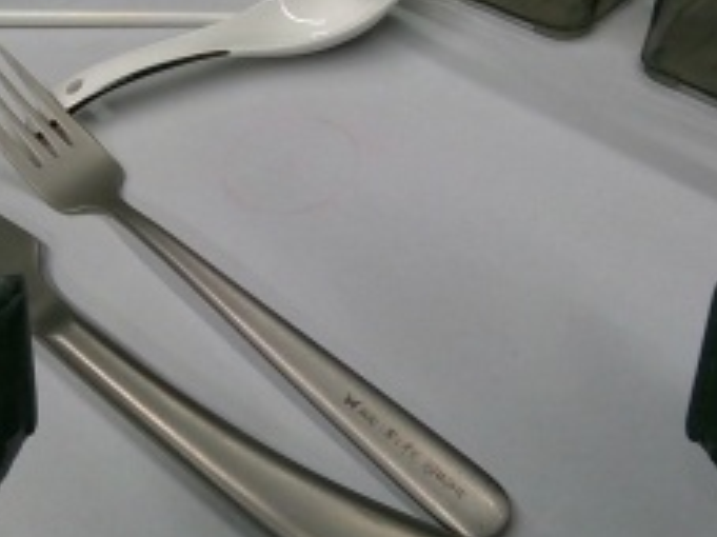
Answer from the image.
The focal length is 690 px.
Q: What depth does the camera see the cutlery handles at (364, 390) at?
(a) 0.145 m
(b) 0.096 m
A: a
Q: What depth does the camera see the surface at (45, 273) at?
(a) 0.299 m
(b) 0.058 m
(c) 0.100 m
(d) 0.173 m
A: d
Q: What depth does the camera see the surface at (333, 409) at?
(a) 0.283 m
(b) 0.144 m
A: b
Q: What depth does the camera see the surface at (254, 131) at?
(a) 0.020 m
(b) 0.092 m
(c) 0.042 m
(d) 0.199 m
A: d
Q: What depth does the camera see the surface at (7, 380) at?
(a) 0.036 m
(b) 0.018 m
(c) 0.073 m
A: c
Q: What depth does the camera see the surface at (639, 64) at?
(a) 0.093 m
(b) 0.202 m
A: b
